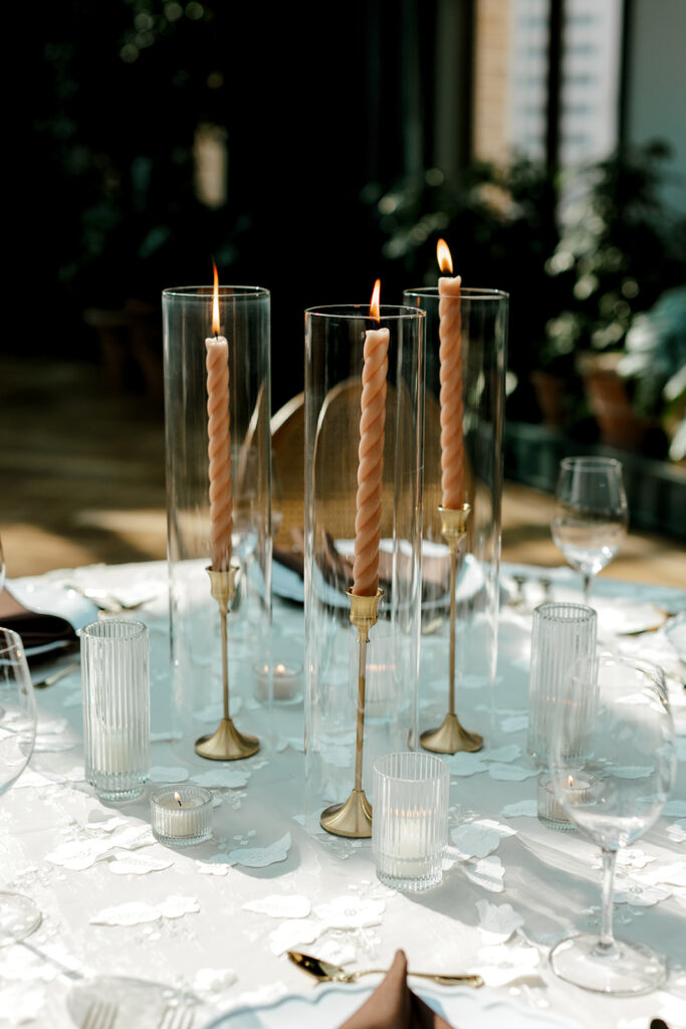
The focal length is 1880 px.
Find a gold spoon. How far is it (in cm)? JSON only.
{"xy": [344, 976], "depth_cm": 127.7}
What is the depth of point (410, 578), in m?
1.475
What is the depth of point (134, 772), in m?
1.529
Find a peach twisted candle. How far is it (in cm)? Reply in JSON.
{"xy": [370, 464], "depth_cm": 142.7}
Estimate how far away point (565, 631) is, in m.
1.574
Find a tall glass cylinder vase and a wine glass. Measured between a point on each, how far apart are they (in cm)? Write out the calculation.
Tall glass cylinder vase: at (334, 495), depth ≈ 146.8 cm
Wine glass: at (612, 800), depth ≈ 127.0 cm
Offset across the image ≈ 28.0 cm
Depth offset = 146.8 - 127.0 = 19.8 cm
Straight-line distance = √(offset across the image² + depth offset²) = √(28.0² + 19.8²) = 34.3 cm
